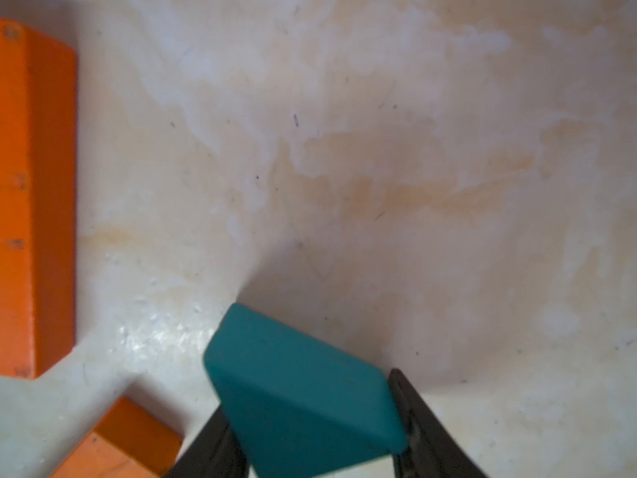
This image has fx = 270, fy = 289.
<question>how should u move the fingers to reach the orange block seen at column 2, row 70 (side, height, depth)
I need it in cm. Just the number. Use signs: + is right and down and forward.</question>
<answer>[-7.6, -9.2, 1.1]</answer>
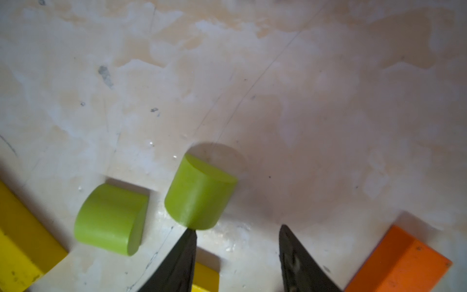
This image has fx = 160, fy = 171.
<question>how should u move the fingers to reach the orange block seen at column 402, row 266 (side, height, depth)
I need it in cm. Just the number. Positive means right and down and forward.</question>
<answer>[10.3, 1.9, -0.3]</answer>
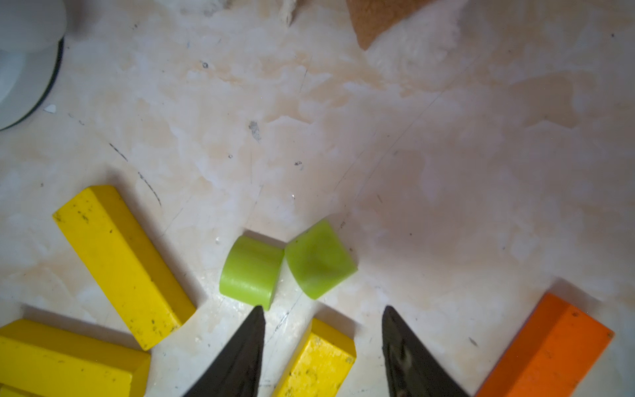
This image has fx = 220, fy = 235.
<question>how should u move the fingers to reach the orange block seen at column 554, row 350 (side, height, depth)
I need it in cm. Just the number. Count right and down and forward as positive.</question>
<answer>[13.4, 4.1, 1.5]</answer>
